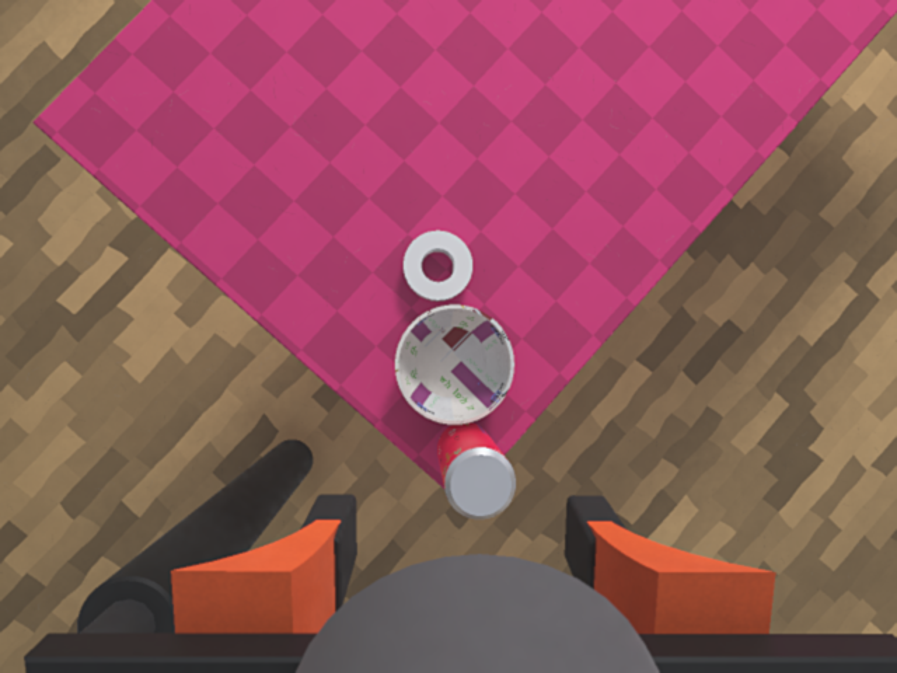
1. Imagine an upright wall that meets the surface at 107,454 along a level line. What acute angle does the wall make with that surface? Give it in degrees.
90°
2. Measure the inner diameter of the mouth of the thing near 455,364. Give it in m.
0.10 metres
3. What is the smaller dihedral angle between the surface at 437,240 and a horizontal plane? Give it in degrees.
1°
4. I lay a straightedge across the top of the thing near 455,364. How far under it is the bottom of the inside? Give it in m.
0.05 metres
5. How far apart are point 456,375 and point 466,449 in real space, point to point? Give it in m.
0.13 metres
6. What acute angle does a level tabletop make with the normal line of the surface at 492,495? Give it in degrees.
90°
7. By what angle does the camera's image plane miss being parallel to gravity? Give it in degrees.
86°
